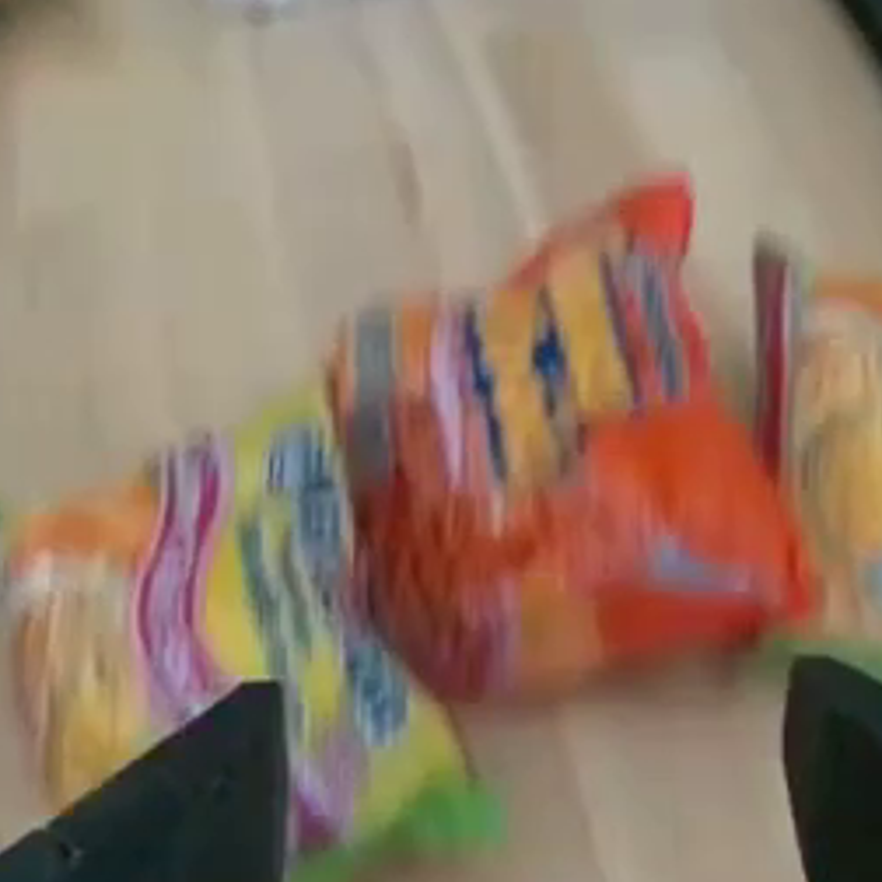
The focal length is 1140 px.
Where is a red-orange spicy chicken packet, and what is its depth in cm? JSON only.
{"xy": [568, 502], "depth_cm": 29.1}
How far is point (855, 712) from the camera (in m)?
0.093
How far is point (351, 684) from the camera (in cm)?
26.5
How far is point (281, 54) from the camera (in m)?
0.456
